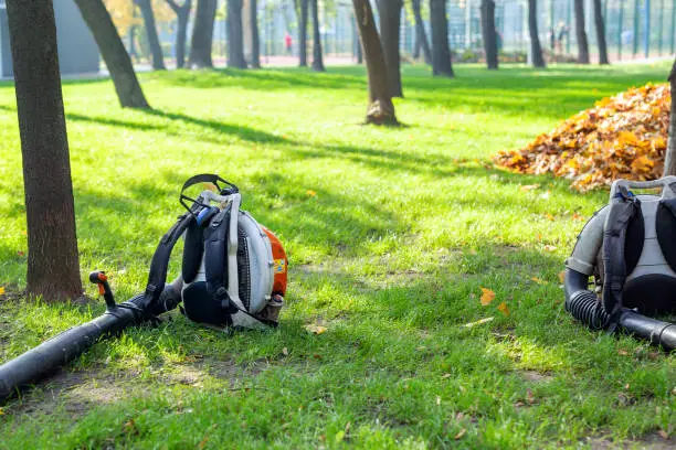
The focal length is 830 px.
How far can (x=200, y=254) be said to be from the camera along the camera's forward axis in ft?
14.7

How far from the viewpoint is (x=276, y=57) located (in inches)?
3125

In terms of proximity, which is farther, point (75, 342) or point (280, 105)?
point (280, 105)

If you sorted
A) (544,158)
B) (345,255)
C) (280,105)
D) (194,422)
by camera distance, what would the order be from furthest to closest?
(280,105) → (544,158) → (345,255) → (194,422)

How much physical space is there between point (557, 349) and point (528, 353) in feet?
0.56

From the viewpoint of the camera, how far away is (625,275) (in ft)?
14.5

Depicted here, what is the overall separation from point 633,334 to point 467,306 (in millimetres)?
1034

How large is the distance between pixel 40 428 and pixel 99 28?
12882 mm

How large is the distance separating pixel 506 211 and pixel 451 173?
207 cm

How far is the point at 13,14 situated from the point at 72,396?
2279 millimetres

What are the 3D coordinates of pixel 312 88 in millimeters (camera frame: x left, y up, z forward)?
(706, 3709, 22641)

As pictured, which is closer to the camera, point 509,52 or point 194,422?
point 194,422

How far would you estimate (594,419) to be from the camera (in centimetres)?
342

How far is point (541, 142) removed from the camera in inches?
398

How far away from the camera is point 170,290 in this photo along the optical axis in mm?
4742

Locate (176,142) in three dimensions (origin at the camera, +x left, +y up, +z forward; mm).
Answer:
(2270, 1154, 11680)

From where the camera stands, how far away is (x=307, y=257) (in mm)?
6312

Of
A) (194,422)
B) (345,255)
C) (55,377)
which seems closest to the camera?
(194,422)

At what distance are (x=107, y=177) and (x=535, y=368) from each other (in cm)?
644

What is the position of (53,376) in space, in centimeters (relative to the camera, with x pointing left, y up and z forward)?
(135, -72, 395)

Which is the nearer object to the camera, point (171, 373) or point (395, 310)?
point (171, 373)

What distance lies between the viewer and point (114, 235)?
688cm

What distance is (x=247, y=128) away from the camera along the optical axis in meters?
13.3
